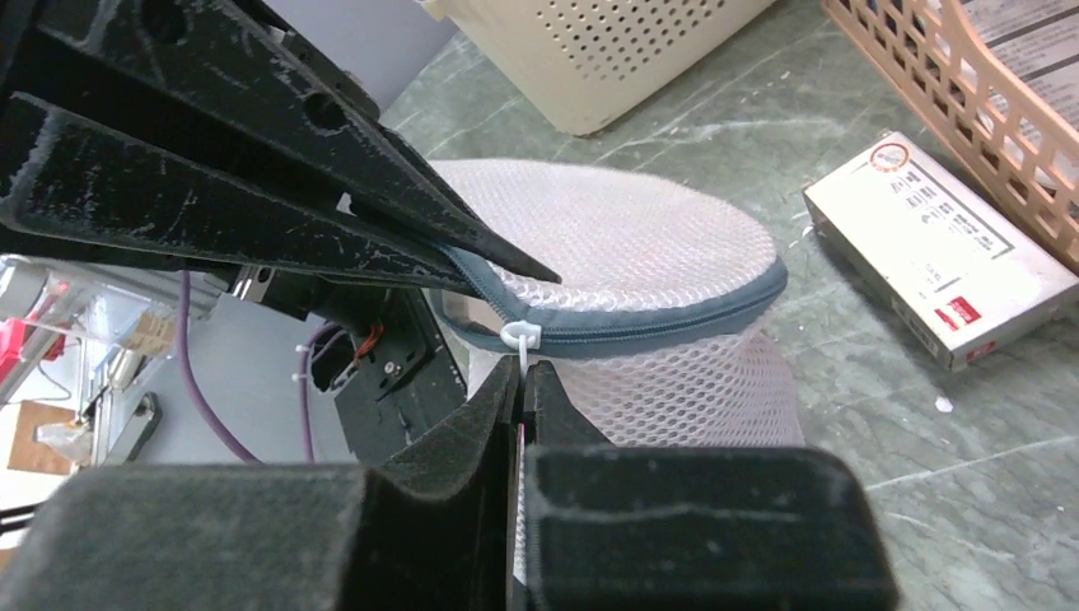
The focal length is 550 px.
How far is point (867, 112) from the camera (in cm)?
33.7
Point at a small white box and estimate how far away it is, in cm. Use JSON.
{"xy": [972, 283], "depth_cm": 24.3}
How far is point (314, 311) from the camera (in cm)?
46.8
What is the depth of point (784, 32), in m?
0.393
